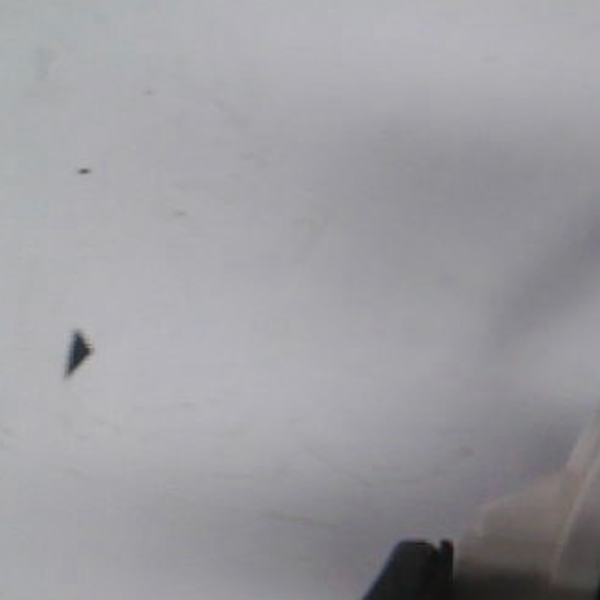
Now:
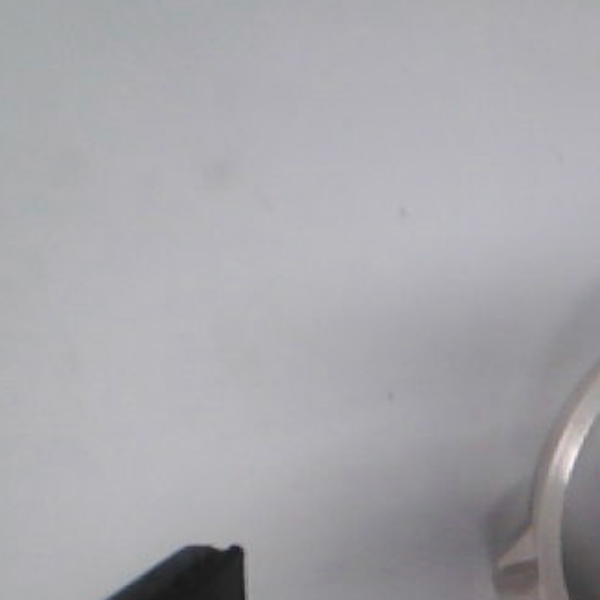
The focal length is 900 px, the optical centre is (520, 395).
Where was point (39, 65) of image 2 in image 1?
out of view
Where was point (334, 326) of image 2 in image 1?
out of view
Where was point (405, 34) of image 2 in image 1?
out of view
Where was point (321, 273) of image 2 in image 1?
out of view
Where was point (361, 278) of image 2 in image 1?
out of view
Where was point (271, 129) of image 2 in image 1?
out of view
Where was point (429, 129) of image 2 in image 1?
out of view
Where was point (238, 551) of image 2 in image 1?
on the gripper
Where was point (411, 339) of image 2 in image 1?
out of view
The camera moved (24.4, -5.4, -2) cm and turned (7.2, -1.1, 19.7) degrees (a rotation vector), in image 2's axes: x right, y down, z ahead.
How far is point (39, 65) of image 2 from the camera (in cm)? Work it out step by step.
Same point in image 1: out of view, so can't triangulate
Depth by eye ≈ 22.3 cm
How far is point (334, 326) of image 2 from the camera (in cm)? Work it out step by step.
Same point in image 1: out of view, so can't triangulate
Depth by eye ≈ 22.9 cm
